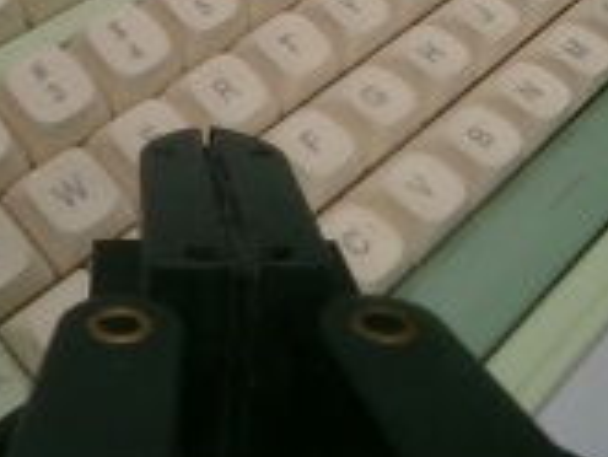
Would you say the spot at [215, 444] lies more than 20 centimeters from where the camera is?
No
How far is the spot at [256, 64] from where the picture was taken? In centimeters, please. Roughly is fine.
Maybe 16 centimeters.
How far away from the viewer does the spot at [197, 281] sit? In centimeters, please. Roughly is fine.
8 centimeters from the camera.
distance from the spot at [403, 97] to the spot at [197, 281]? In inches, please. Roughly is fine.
Straight line: 4 inches.
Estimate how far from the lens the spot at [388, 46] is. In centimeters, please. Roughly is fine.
It's roughly 18 centimeters from the lens.
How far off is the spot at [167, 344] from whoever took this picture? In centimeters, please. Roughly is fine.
7 centimeters, roughly.
